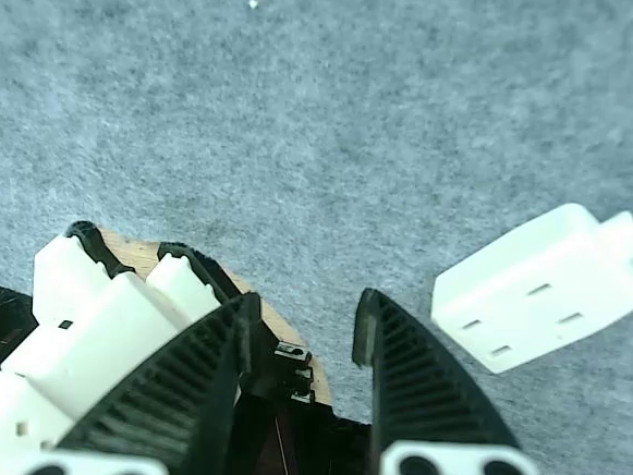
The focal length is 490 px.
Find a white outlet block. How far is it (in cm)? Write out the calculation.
Position in the image: (551, 283)
Edges: (513, 230), (568, 344)
Apparent size = √((568 − 513)² + (344 − 230)²) = 127 px
True size ≈ 3.4 cm
Depth = focal length × true size / apparent size = 490 × 3.4 / 127 = 13.1 cm
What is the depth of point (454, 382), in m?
0.095
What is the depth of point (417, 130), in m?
0.135
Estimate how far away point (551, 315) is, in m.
0.131
